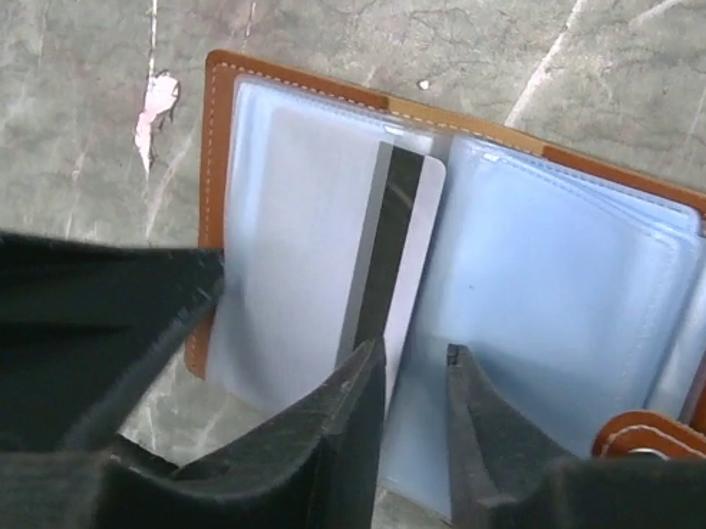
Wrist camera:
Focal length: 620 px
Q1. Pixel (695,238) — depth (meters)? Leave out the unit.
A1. 0.119

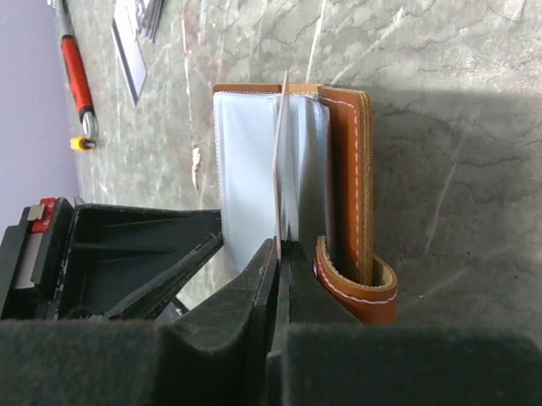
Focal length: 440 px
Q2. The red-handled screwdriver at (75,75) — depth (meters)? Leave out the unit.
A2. 0.541

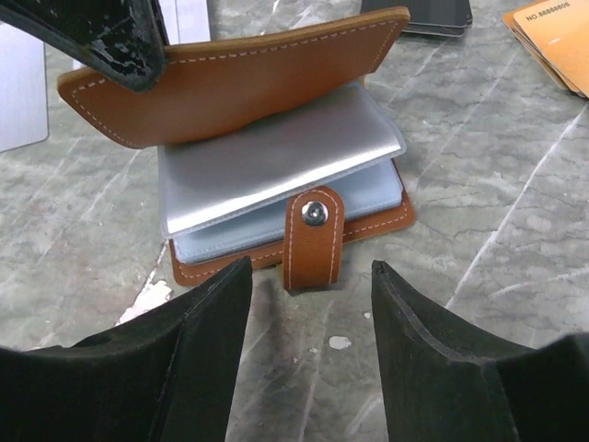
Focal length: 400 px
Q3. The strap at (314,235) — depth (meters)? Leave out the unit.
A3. 0.147

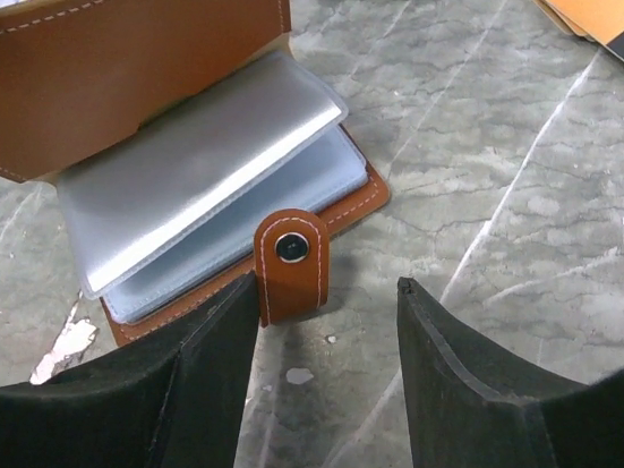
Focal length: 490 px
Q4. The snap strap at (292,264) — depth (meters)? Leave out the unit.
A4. 0.145

